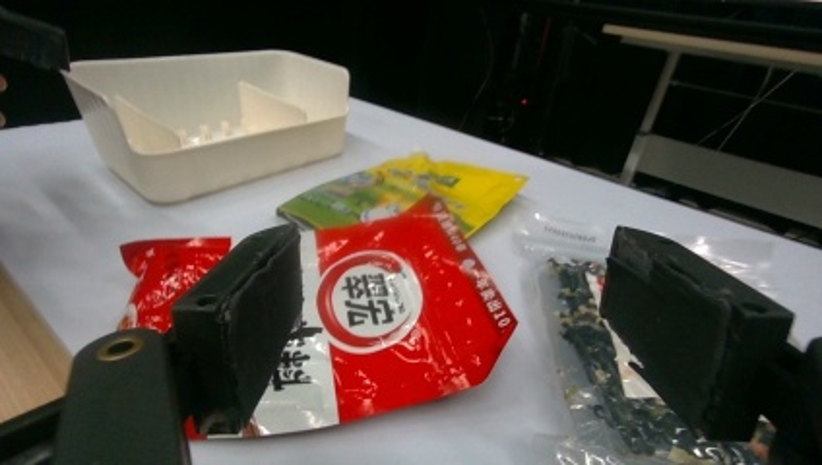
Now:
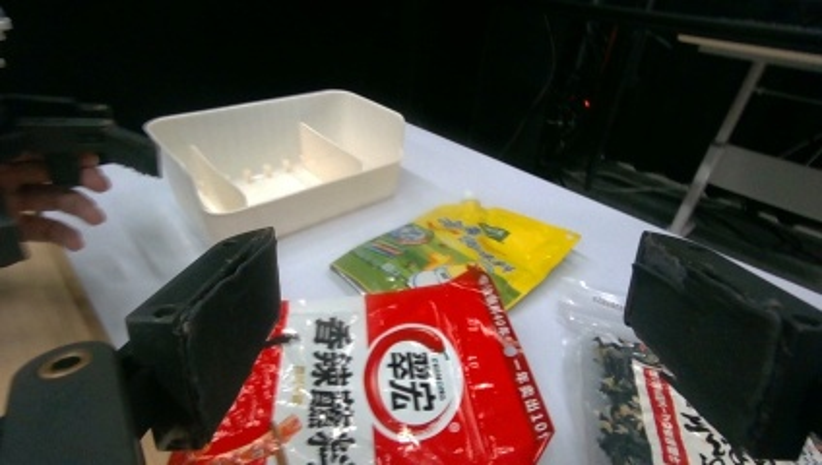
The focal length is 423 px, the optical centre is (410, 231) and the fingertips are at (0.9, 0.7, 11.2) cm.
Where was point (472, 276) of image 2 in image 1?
[426, 203]
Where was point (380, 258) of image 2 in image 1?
[330, 199]
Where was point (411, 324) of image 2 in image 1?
[366, 251]
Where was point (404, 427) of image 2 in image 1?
[362, 340]
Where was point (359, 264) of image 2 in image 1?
[307, 205]
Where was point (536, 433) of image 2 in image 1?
[499, 327]
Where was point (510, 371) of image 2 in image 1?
[470, 280]
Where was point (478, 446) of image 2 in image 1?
[441, 348]
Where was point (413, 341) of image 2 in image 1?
[369, 265]
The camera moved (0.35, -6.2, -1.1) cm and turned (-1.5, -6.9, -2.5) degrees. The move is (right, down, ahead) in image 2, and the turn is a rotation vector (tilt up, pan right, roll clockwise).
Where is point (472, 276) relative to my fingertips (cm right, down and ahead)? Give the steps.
Match in image 1: (426, 203)
Lens distortion: small
With the camera's turn undone = (426, 203) rotated by (1.5, 6.9, 2.5) degrees = (479, 193)
Disparity in y = 193 − 276 = -83 px
Pixels from centre = 193 − 231 = -38 px
Depth = (focal length × move down − pixels from centre × move ahead) / disparity = (423 × (-6.2) − (-38) × (-1.1)) / (-83) = (-2622.6 − 41.8) / (-83) = -2664.4 / (-83) = 32.1 cm
Right of the camera = (x − centre x) × depth / focal length = (472 − 410) × 32.1 / 423 = 4.7 cm
Down from the camera = (y − centre y) × depth / focal length = (276 − 231) × 32.1 / 423 = 3.4 cm
From the fingertips = (right, down, depth) − fingertips = (4.7, 3.4, 32.1) − (0.9, 0.7, 11.2) = (3.8, 2.7, 20.9) cm
Between the fingers? no
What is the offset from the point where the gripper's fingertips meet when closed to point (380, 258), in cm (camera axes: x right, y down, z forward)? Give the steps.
Match in image 1: (330, 199)
Lens distortion: small
With the camera's turn undone = (330, 199) rotated by (1.5, 6.9, 2.5) degrees = (383, 186)
Disparity in y = 186 − 258 = -72 px
Pixels from centre = 186 − 231 = -45 px
Depth = (focal length × move down − pixels from centre × move ahead) / disparity = (423 × (-6.2) − (-45) × (-1.1)) / (-72) = (-2622.6 − 49.5) / (-72) = -2672.1 / (-72) = 37.1 cm
Right of the camera = (x − centre x) × depth / focal length = (380 − 410) × 37.1 / 423 = -2.6 cm
Down from the camera = (y − centre y) × depth / focal length = (258 − 231) × 37.1 / 423 = 2.4 cm
From the fingertips = (right, down, depth) − fingertips = (-2.6, 2.4, 37.1) − (0.9, 0.7, 11.2) = (-3.5, 1.7, 25.9) cm
Between the fingers? no
